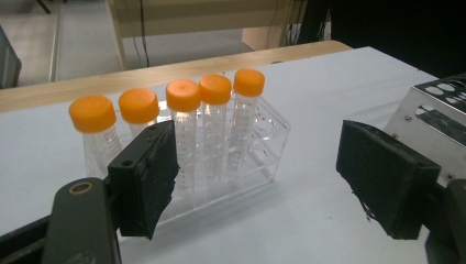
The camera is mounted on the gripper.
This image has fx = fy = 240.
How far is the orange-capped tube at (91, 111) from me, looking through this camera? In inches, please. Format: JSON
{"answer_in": 4.8}
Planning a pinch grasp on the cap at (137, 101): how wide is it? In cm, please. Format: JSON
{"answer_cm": 1.9}
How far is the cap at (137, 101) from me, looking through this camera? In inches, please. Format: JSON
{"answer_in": 5.1}
